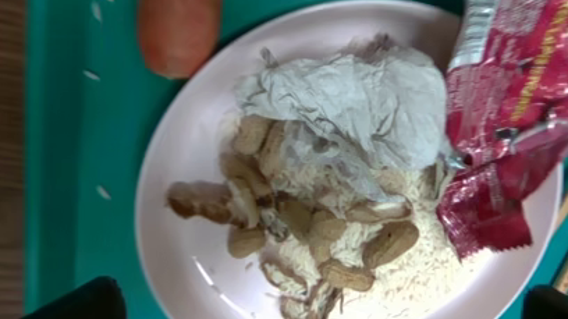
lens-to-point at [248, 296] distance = 0.22 m
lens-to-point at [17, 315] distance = 0.22 m
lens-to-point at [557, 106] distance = 0.16 m
